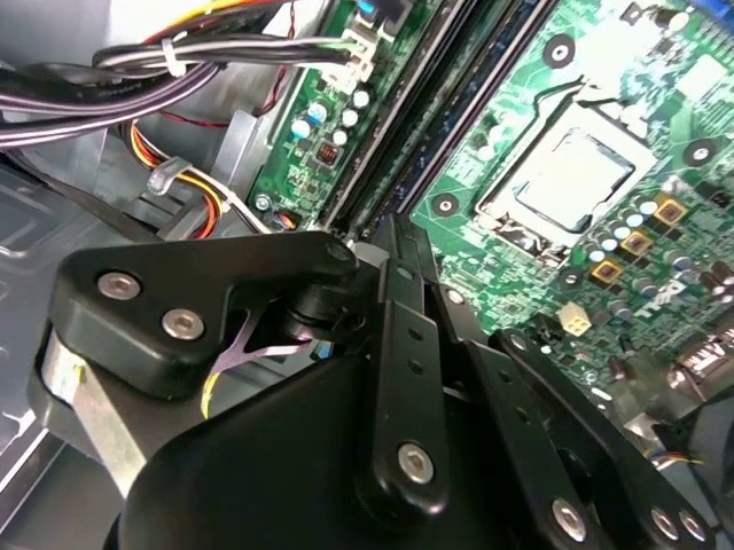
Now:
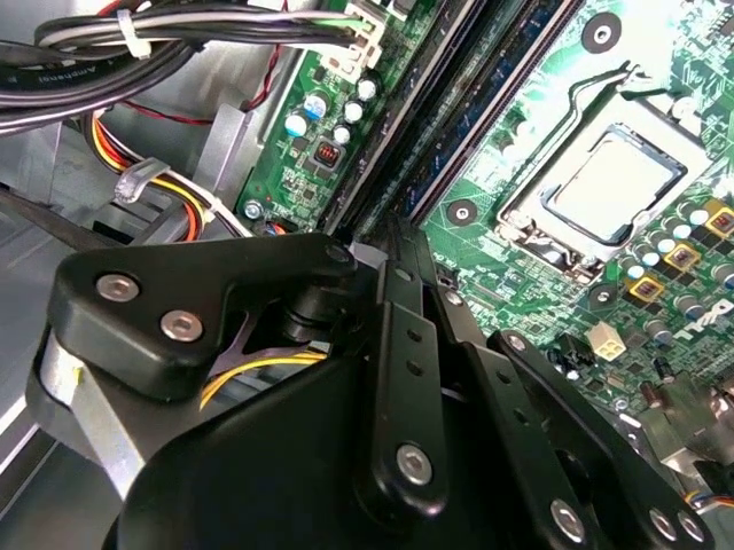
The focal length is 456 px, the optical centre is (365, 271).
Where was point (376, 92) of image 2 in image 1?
[369, 100]
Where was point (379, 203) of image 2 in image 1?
[372, 197]
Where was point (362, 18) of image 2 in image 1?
[356, 41]
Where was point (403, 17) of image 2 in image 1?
[391, 39]
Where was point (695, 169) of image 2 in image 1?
[643, 166]
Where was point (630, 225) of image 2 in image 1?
[590, 215]
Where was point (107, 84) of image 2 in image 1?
[149, 97]
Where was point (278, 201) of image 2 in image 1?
[284, 194]
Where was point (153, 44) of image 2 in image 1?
[188, 65]
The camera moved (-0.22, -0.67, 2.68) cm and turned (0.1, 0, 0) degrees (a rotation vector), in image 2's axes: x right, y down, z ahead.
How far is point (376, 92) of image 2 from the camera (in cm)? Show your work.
In image 1: (369, 100)
Lens distortion: small
With the camera's turn undone = (369, 100) rotated by (-0.1, 0, 0) degrees = (369, 101)
Parallax in y = 101 - 92 = 9 px, too small to triangulate
Estimated depth ~ 14.9 cm
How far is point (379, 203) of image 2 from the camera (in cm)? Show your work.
In image 1: (372, 197)
Lens distortion: small
With the camera's turn undone = (372, 197) rotated by (-0.1, 0, 0) degrees = (372, 198)
Parallax in x = 372 - 379 = -7 px, too small to triangulate
Estimated depth ~ 17.7 cm
